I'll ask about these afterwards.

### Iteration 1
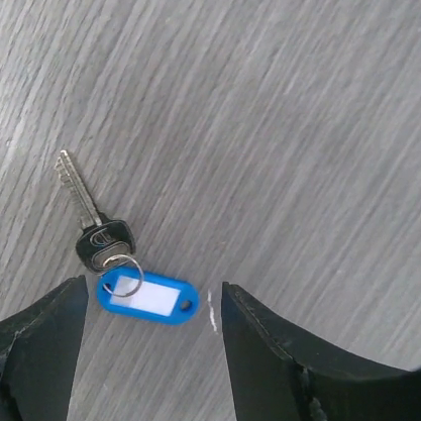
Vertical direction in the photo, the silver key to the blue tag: down.
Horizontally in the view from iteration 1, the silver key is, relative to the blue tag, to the left.

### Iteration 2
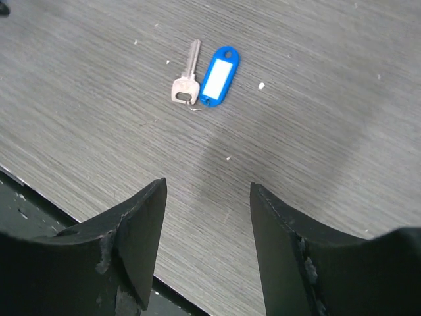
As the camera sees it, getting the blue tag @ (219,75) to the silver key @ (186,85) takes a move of 2.7cm to the left, 0.5cm down and 0.8cm forward.
